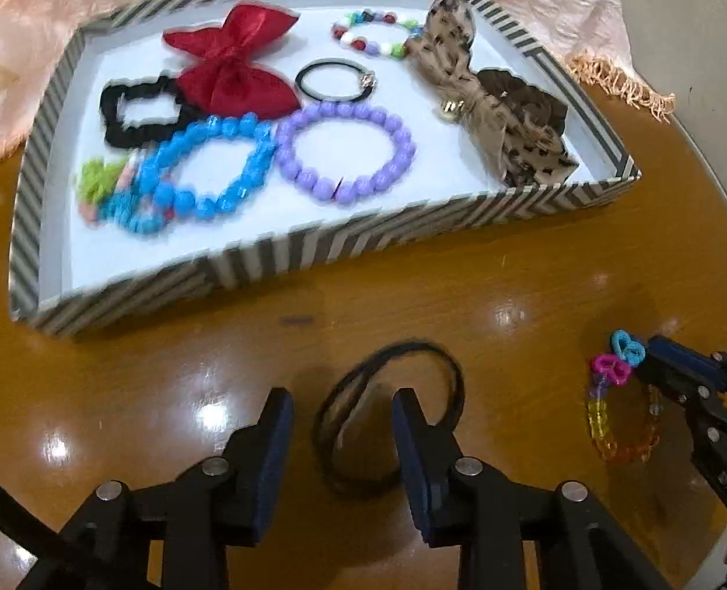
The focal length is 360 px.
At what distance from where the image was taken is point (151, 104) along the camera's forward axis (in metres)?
0.159

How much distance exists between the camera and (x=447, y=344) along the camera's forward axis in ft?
0.476

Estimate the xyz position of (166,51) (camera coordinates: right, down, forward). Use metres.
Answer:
(-0.132, -0.170, 0.177)

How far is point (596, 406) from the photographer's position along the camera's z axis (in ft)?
0.470

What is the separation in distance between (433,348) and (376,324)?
0.025 meters

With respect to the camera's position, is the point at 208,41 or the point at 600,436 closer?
the point at 600,436

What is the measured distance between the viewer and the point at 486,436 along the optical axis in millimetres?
134

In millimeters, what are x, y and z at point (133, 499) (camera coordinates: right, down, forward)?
(-53, 47, 60)

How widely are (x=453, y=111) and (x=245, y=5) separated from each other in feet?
0.498

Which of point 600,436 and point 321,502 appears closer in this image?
point 321,502

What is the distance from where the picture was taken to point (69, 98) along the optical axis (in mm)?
137

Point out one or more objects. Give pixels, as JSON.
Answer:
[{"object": "black hair tie", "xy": [385, 417]}]

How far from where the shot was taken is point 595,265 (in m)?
0.178

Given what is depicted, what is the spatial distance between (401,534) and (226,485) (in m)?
0.082

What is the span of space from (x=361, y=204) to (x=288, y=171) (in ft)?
0.119

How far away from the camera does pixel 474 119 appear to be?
180 millimetres

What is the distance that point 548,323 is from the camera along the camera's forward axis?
158 millimetres

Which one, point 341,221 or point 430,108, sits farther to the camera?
point 430,108
